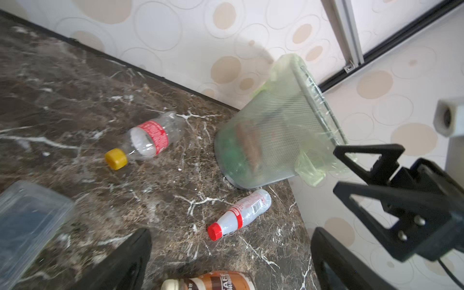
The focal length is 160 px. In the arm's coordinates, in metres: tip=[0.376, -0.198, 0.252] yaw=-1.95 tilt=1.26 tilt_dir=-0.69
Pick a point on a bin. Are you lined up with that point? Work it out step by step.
Bin: pixel (276, 130)
Where the gripper would land if it went straight down: (112, 267)
Gap right in the picture: about 0.169 m
Gap up in the picture: about 0.213 m
Picture right, in the arm's axes = (cos(yaw), sin(yaw)) = (cos(-1.95), sin(-1.95)) = (-0.370, -0.929)
Picture up, in the arm's axes = (-sin(yaw), cos(yaw)) = (0.929, -0.370)
Move = gap right * picture right + gap up * picture up = 0.169 * (-0.370, -0.929) + 0.213 * (0.929, -0.370) = (0.135, -0.236) m
Target = tip + move = (0.376, -0.198) + (0.135, -0.236) = (0.511, -0.434) m
Distance to move = sqrt(0.135^2 + (-0.236)^2) = 0.272 m
Lined up (within 0.02 m)? 0.272 >= 0.02, so no
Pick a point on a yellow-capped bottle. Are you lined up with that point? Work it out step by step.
Yellow-capped bottle: pixel (148, 140)
Where the gripper would land if it went straight down: (112, 267)
Gap right in the picture: about -0.025 m (measured in the arm's xy plane; from this camera angle, the point appears right of the landing spot)
Gap up in the picture: about 0.168 m
Picture right, in the arm's axes = (cos(yaw), sin(yaw)) = (cos(-1.95), sin(-1.95)) = (-0.370, -0.929)
Picture up, in the arm's axes = (-sin(yaw), cos(yaw)) = (0.929, -0.370)
Move = gap right * picture right + gap up * picture up = -0.025 * (-0.370, -0.929) + 0.168 * (0.929, -0.370) = (0.165, -0.039) m
Target = tip + move = (0.376, -0.198) + (0.165, -0.039) = (0.541, -0.237) m
Distance to move = sqrt(0.165^2 + (-0.039)^2) = 0.170 m
Lined up (within 0.02 m)? 0.170 >= 0.02, so no
